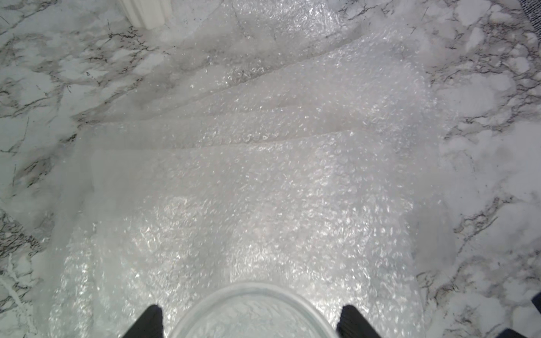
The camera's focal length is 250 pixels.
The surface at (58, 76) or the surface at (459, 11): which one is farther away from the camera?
That would be the surface at (459, 11).

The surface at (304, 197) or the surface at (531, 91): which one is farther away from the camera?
That would be the surface at (531, 91).

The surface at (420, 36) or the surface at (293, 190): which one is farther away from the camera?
That would be the surface at (420, 36).

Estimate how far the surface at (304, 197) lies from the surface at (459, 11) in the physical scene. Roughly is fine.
Close to 320 millimeters.

